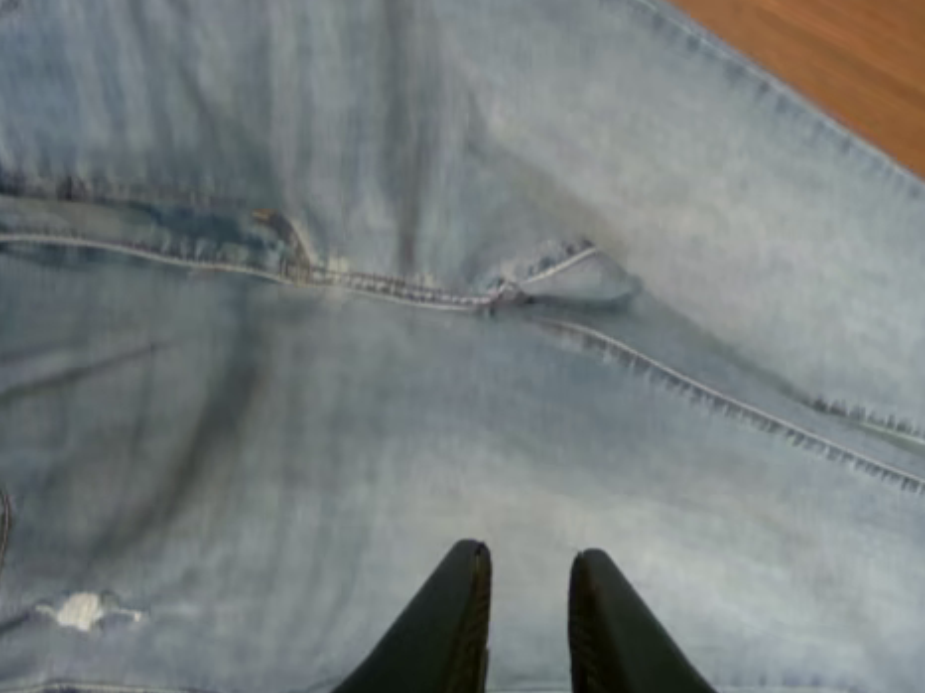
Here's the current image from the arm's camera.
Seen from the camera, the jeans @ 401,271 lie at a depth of 31.7 centimeters.
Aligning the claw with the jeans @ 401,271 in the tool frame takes 6.4 centimeters to the left and 3.5 centimeters down.
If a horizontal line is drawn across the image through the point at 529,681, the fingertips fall above it.
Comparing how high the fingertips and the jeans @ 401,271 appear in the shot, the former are lower.
